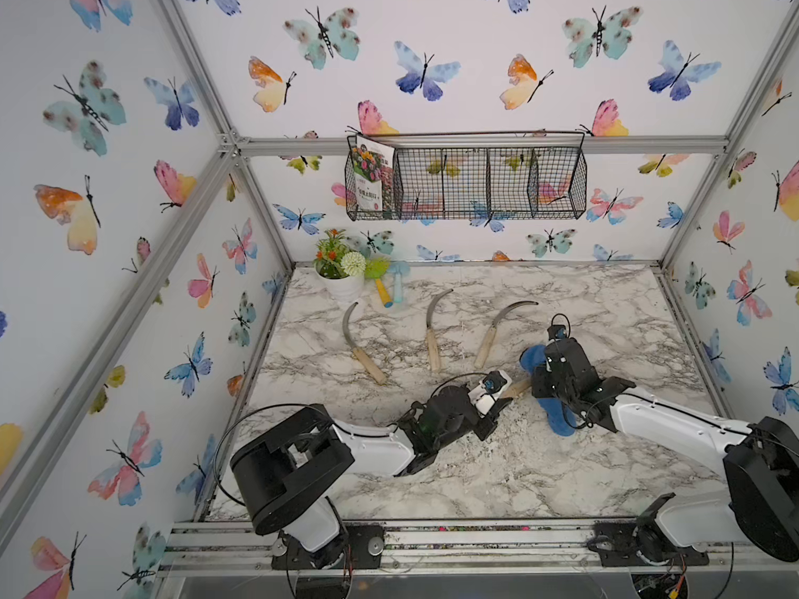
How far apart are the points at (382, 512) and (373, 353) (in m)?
0.378
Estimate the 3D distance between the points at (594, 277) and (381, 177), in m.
0.691
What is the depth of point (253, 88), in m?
0.866
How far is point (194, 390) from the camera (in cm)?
85.2
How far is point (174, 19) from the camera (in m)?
0.745
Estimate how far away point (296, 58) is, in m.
0.825
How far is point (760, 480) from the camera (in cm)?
42.8
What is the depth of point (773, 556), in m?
0.446
